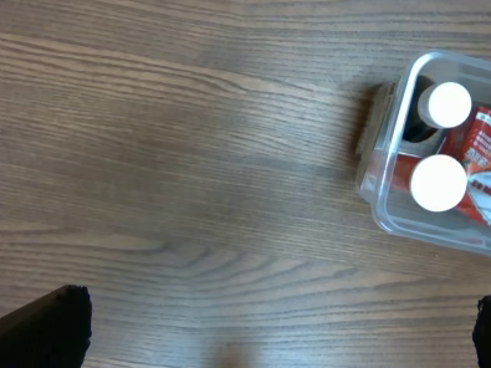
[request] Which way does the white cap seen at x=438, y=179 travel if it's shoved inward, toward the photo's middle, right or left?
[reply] Left.
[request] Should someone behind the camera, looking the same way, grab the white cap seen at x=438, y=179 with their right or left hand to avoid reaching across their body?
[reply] Right.
